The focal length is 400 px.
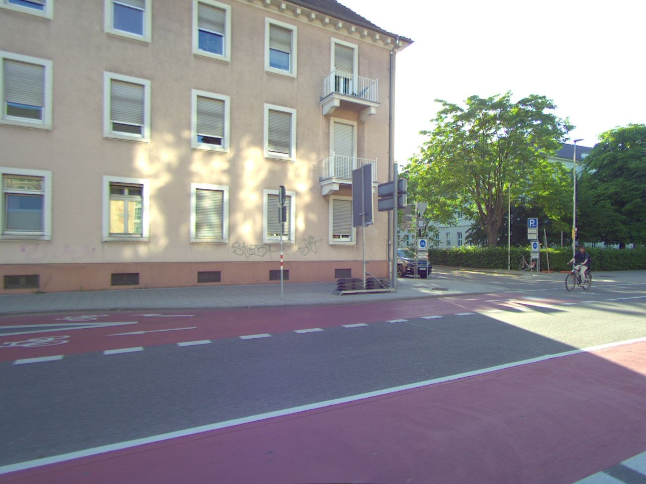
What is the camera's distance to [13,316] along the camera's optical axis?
8706 millimetres

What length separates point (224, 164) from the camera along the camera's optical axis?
15.7 metres

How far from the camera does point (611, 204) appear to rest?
121ft

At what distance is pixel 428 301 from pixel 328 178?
7674 mm

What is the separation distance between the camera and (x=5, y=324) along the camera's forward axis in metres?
7.76

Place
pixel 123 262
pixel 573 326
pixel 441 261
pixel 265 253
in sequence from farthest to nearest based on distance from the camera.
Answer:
1. pixel 441 261
2. pixel 265 253
3. pixel 123 262
4. pixel 573 326

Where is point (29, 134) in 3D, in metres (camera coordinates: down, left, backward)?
(-3.22, 9.15, -12.95)

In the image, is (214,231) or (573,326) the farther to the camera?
(214,231)

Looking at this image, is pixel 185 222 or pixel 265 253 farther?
pixel 265 253

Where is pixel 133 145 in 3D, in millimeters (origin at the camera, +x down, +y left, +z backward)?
(-3233, 6598, -14257)

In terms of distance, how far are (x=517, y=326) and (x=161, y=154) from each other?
1287 cm

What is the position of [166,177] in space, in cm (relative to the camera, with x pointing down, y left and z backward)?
(-225, 565, -1474)

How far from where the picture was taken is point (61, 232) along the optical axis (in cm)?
1334

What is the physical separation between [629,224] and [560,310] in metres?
34.1

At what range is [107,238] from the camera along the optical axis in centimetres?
1391

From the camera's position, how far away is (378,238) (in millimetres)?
19009

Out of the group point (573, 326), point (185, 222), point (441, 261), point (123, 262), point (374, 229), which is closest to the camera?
point (573, 326)

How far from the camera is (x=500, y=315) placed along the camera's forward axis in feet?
27.0

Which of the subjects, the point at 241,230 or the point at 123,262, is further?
the point at 241,230

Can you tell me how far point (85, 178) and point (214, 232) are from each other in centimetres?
454

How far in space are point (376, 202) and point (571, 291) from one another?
7.70 m

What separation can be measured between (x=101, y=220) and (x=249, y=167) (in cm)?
551

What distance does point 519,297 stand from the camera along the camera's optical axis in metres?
11.4
